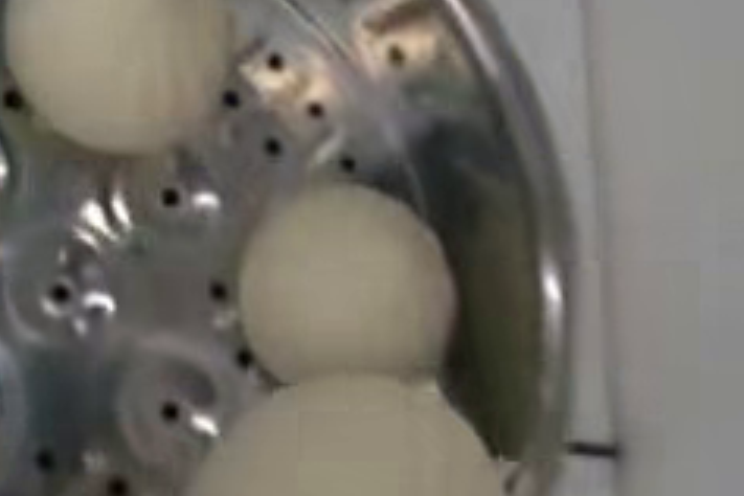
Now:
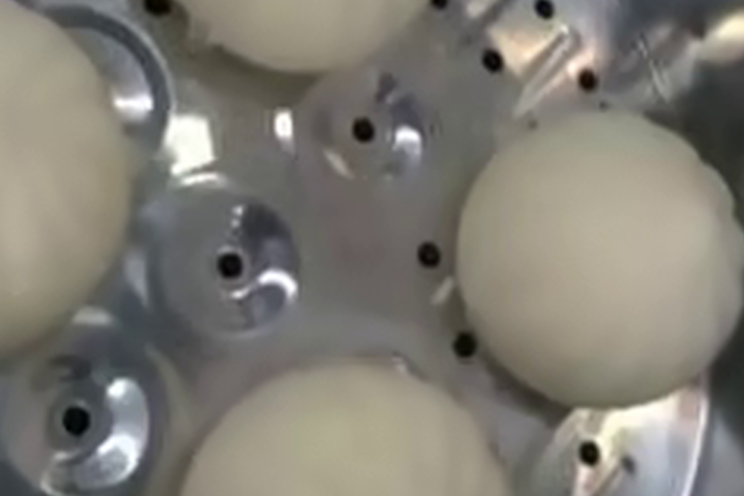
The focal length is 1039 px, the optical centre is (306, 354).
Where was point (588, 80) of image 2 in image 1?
[346, 162]
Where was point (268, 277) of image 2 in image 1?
[91, 300]
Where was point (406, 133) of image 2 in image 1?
[204, 198]
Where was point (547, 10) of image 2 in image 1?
[317, 111]
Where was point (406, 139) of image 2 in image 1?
[203, 202]
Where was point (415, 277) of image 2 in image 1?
[208, 307]
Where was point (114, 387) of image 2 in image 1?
out of view
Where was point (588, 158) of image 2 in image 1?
[323, 217]
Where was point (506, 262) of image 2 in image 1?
[264, 291]
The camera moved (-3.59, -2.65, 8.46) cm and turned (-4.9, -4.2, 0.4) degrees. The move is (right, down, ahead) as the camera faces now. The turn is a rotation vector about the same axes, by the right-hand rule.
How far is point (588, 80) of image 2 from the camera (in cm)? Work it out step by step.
Same point in image 1: (346, 162)
Lens distortion: small
Without the rotation = (346, 162) rotated by (4.9, 4.2, -0.4) degrees = (423, 66)
Disparity in x = 423 - 588 = -165 px
Pixels from centre = 423 - 306 = 117 px
Depth = (focal length * move right - pixels from centre * move ahead) / disparity = (1039 * (-3.59) - 117 * 8.46) / (-165) = (-3730.01 - 989.82) / (-165) = -4719.83 / (-165) = 28.6 cm
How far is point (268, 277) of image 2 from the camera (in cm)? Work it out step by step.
Same point in image 1: (91, 300)
Lens distortion: small
Without the rotation = (91, 300) rotated by (4.9, 4.2, -0.4) degrees = (167, 213)
Disparity in x = 167 - 268 = -101 px
Pixels from centre = 167 - 306 = -139 px
Depth = (focal length * move right - pixels from centre * move ahead) / disparity = (1039 * (-3.59) - (-139) * 8.46) / (-101) = (-3730.01 - (-1175.94)) / (-101) = -2554.07 / (-101) = 25.3 cm
